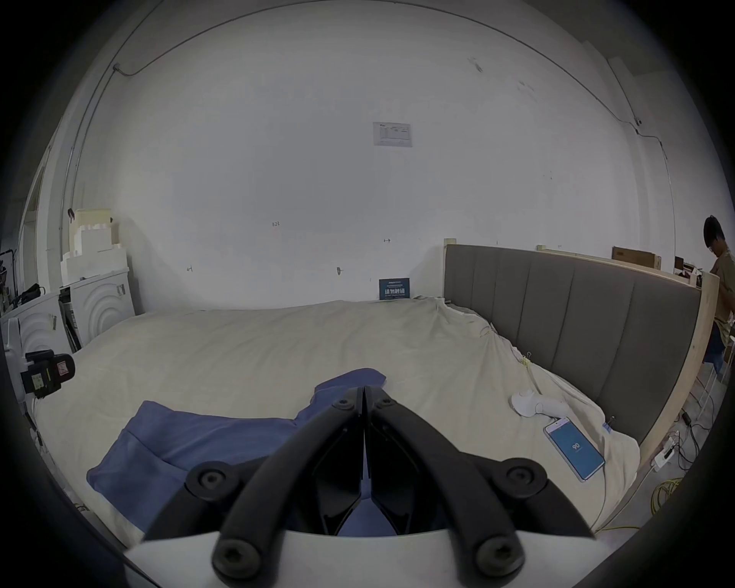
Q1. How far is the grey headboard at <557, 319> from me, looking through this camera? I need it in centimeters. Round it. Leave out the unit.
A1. 39

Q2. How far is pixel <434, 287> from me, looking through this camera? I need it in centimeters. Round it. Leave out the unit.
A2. 126

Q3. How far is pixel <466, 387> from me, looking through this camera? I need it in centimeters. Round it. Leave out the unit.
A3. 43

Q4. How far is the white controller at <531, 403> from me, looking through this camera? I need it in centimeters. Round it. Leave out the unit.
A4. 32

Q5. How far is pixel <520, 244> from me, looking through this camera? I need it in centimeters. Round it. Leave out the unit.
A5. 124

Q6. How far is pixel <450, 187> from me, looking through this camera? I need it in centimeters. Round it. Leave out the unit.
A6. 112

